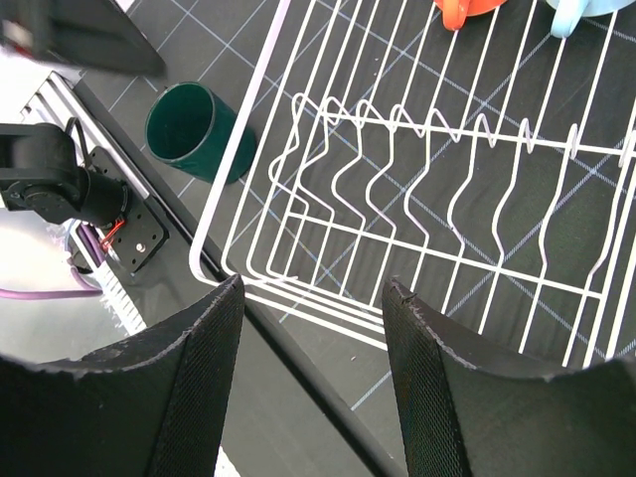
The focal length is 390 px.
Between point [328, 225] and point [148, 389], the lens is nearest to point [148, 389].
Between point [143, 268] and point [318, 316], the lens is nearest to point [318, 316].
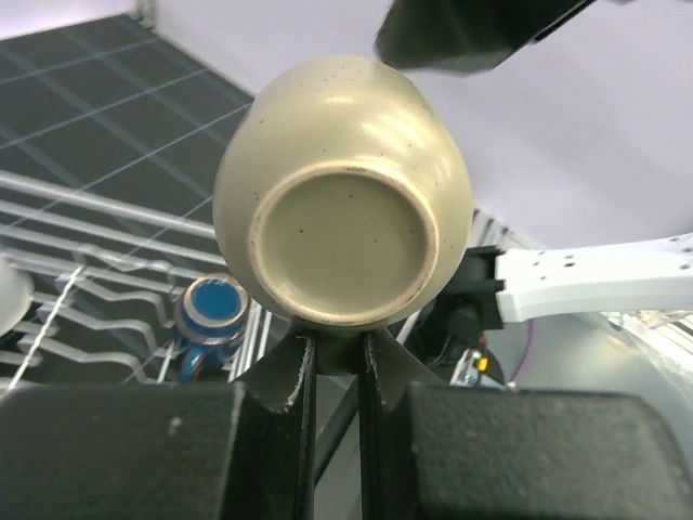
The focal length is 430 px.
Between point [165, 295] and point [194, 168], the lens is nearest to point [165, 295].
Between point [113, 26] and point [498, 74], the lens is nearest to point [498, 74].
